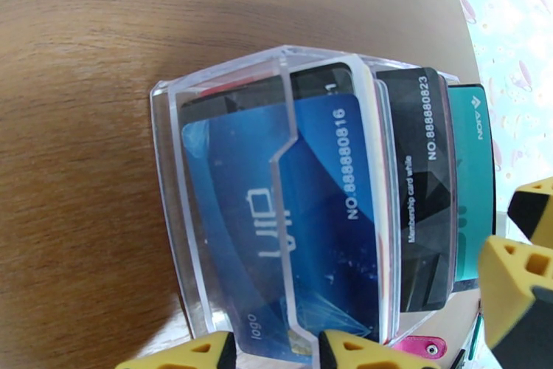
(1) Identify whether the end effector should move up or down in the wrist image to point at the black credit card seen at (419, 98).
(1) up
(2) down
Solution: 1
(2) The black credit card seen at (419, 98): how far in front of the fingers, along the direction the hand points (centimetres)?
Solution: 2.5 cm
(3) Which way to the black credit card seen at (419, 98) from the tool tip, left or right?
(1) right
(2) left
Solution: 1
